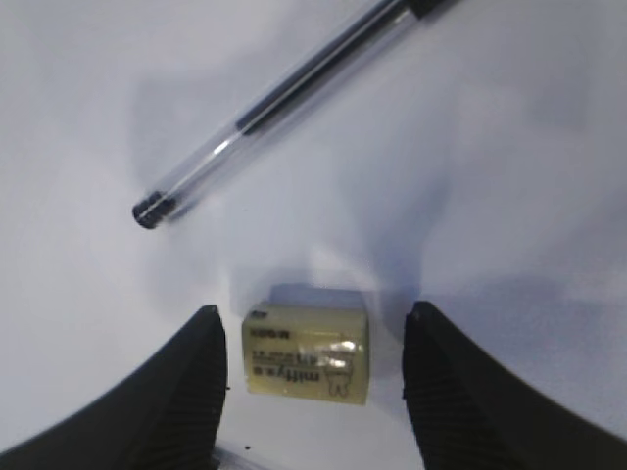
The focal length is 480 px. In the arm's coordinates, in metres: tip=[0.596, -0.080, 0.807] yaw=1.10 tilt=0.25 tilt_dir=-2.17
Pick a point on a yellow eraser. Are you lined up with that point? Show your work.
Yellow eraser: pixel (309, 353)
Going straight down, the gripper lands at: (311, 317)
Gap right in the image ≈ 0.000 m
Gap up in the image ≈ -0.008 m
Image right, in the arm's axes = (cos(yaw), sin(yaw)) = (cos(1.10), sin(1.10)) = (0.454, 0.891)
Image up, in the arm's axes = (-sin(yaw), cos(yaw)) = (-0.891, 0.454)
Move = gap right × image right + gap up × image up = 0.000 × (0.454, 0.891) + (-0.008) × (-0.891, 0.454) = (0.007, -0.004) m
Goal = tip + move = (0.596, -0.080) + (0.007, -0.004) = (0.603, -0.084) m
Length of the move = √(0.007² + (-0.004)²) = 0.008 m
Lined up (within 0.02 m)? 0.008 < 0.02, so yes
